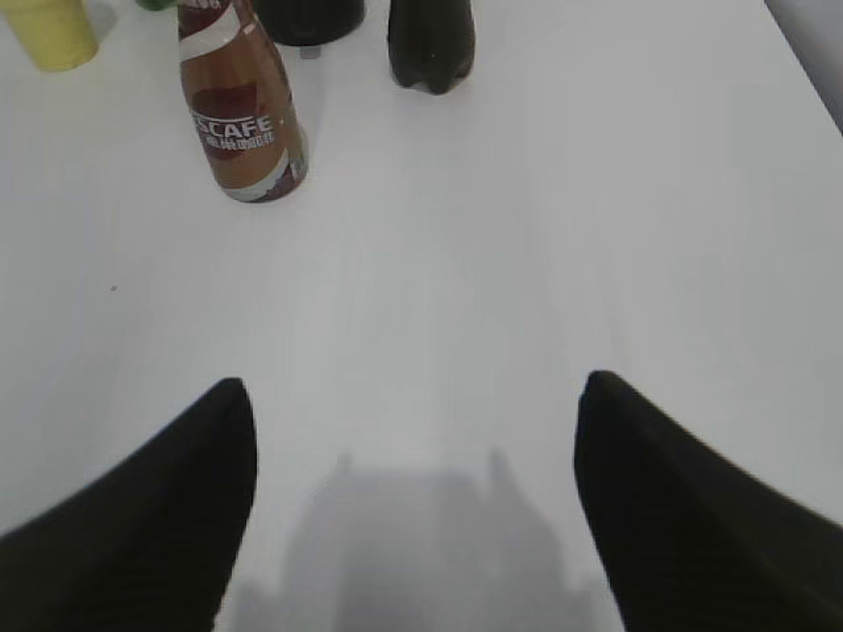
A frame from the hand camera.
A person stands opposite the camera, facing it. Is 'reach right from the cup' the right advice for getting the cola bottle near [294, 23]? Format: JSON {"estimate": "no"}
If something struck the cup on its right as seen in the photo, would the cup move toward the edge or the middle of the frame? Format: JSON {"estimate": "the edge"}
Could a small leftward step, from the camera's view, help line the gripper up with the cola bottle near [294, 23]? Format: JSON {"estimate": "yes"}
